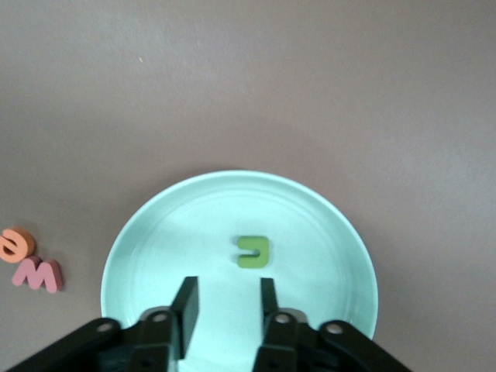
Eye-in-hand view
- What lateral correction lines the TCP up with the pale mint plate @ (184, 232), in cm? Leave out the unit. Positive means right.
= -3.8
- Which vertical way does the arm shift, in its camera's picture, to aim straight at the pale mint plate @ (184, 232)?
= up
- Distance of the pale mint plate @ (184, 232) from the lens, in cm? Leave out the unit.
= 22.7
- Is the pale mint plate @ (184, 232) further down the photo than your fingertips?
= no
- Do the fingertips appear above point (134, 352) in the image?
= yes
